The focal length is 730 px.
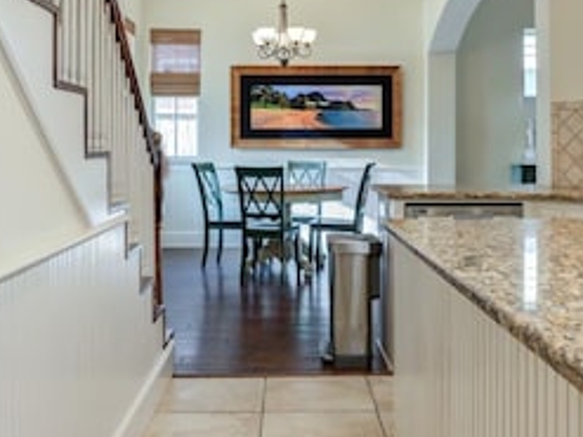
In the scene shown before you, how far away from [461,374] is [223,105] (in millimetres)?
6437

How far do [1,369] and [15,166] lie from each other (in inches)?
18.1

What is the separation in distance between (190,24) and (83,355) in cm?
586

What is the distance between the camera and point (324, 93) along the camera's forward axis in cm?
757

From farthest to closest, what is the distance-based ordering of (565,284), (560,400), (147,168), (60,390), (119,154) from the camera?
(147,168) → (119,154) → (60,390) → (565,284) → (560,400)

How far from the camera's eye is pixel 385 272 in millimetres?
3919

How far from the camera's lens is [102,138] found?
8.36 feet

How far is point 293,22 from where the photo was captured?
24.8 ft

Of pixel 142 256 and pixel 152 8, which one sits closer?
pixel 142 256

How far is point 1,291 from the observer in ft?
5.29

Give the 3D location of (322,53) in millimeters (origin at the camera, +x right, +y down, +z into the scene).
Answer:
(325, -1758, 7536)

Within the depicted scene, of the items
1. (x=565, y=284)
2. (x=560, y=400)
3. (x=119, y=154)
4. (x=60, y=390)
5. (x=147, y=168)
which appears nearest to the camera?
(x=560, y=400)

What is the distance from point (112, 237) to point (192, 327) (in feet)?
7.06

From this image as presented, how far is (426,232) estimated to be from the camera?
199 centimetres

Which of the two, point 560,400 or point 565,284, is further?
point 565,284

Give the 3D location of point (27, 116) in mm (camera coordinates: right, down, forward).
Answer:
(-653, -257, 1801)

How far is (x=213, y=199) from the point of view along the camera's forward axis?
269 inches

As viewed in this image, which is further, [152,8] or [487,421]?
[152,8]

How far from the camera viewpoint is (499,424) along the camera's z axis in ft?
4.12

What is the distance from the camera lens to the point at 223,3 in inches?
297

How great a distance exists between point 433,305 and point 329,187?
15.1 feet

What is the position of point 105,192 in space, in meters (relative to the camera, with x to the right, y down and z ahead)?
(-0.62, -0.10, 2.47)

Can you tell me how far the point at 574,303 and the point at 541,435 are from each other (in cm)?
20
